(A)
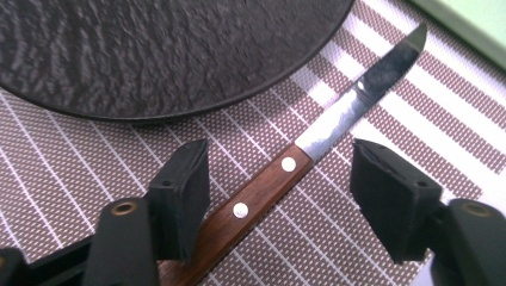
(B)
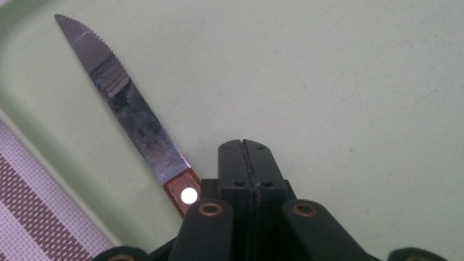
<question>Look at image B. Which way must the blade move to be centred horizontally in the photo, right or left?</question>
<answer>right</answer>
